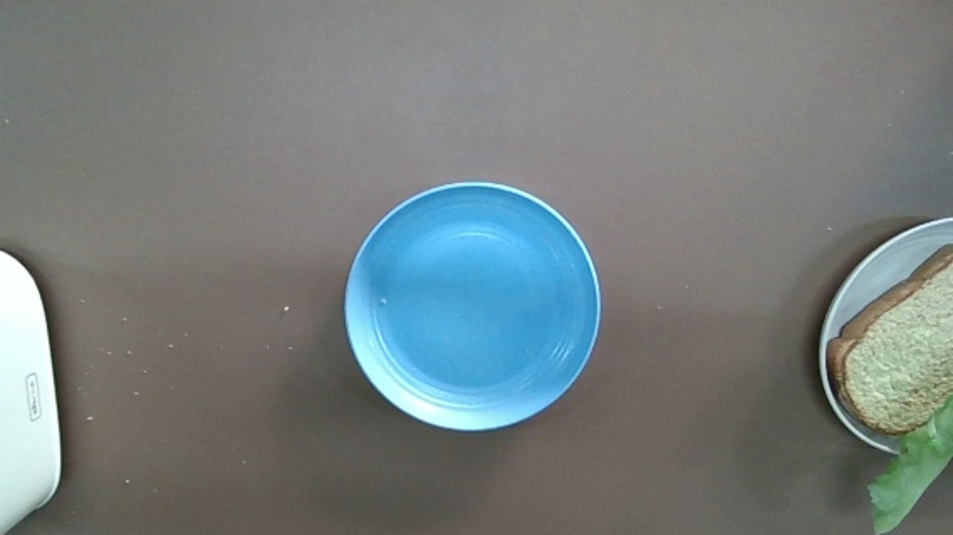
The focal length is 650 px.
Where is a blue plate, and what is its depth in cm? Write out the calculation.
Position in the image: (473, 306)
Edge pixels: (357, 363), (585, 249)
Size in the image = √((585 - 357)² + (363 - 249)²) = 255 px
Physical size ≈ 19.8 cm
Depth = focal length · physical size / size in the image = 650 · 19.8 / 255 = 50.5 cm
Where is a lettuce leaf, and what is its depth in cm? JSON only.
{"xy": [915, 472], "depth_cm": 50.9}
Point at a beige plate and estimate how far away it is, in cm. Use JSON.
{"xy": [873, 285], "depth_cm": 51.8}
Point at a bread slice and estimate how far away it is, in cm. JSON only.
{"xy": [898, 358], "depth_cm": 51.3}
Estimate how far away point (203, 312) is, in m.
0.536
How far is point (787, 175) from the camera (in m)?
0.506
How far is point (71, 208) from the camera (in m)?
0.517
